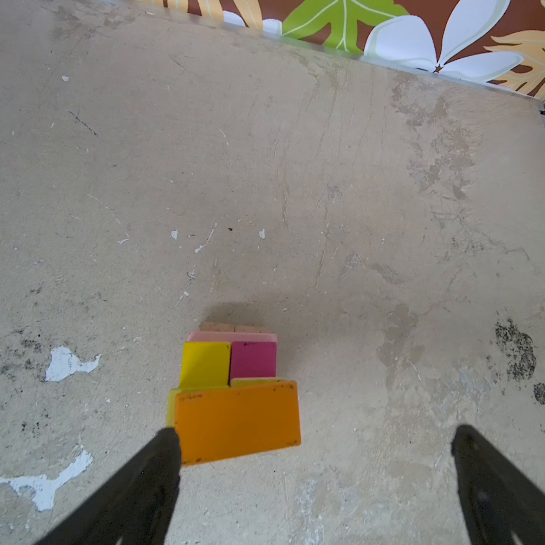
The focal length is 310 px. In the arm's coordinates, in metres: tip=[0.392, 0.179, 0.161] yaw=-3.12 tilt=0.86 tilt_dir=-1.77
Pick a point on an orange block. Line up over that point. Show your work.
Orange block: at (230, 423)
Spot straight below the gripper: (279, 427)
Offset right in the image ≈ -0.024 m
Offset up in the image ≈ 0.003 m
Image right, in the arm's axes = (cos(yaw), sin(yaw)) = (cos(-3.12), sin(-3.12)) = (-1.000, -0.022)
Image up, in the arm's axes = (-sin(yaw), cos(yaw)) = (0.022, -1.000)
Move = offset right × image right + offset up × image up = -0.024 × (-1.000, -0.022) + 0.003 × (0.022, -1.000) = (0.024, -0.002) m
New position = tip + move = (0.392, 0.179) + (0.024, -0.002) = (0.416, 0.177) m
Length of the move = √(0.024² + (-0.002)²) = 0.024 m
Lined up already (within 0.02 m)? 0.024 ≥ 0.02, so no
